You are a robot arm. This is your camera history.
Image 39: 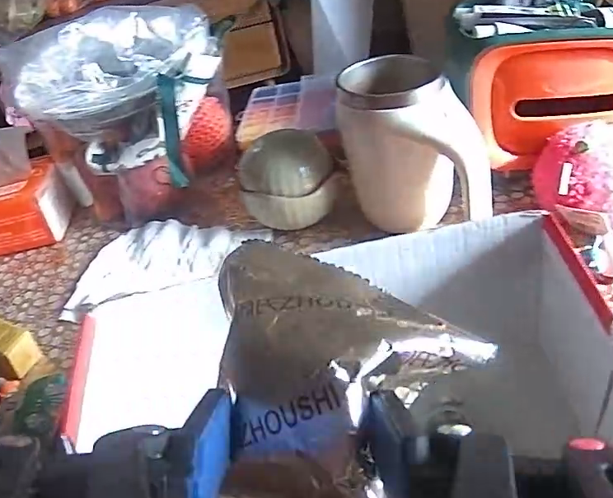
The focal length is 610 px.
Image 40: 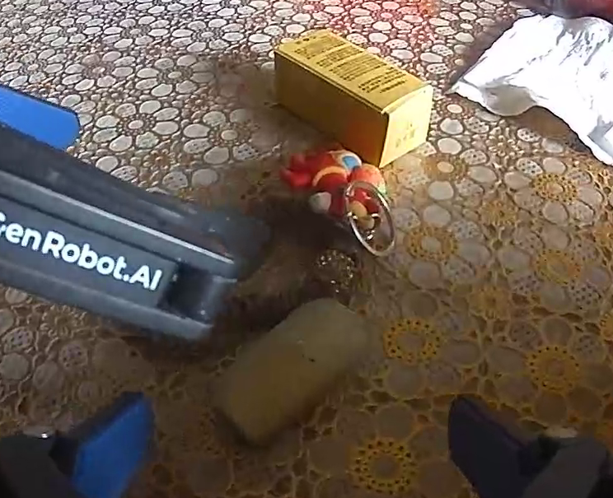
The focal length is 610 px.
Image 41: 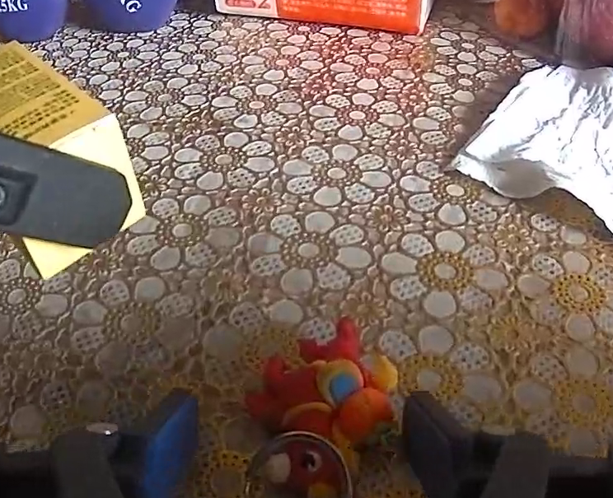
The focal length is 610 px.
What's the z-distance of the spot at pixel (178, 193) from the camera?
24.6 centimetres.
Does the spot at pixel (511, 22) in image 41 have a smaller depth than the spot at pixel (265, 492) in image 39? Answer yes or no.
No.
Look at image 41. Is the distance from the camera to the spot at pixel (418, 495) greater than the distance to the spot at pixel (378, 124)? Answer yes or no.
No.
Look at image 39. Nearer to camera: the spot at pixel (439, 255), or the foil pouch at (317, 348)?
The foil pouch at (317, 348).
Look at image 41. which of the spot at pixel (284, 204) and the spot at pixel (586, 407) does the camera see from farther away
The spot at pixel (284, 204).
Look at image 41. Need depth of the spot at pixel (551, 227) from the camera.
22.6 centimetres.
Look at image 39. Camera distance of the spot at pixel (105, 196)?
62.0 centimetres.
